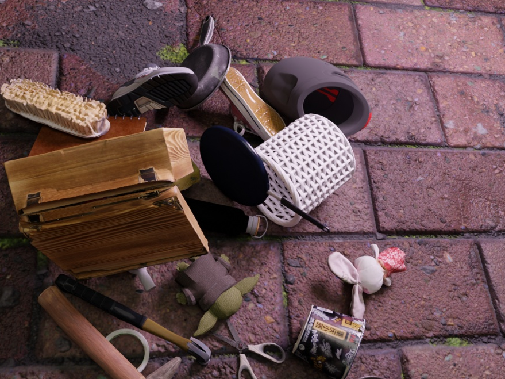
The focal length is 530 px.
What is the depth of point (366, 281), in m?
1.12
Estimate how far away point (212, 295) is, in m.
1.04
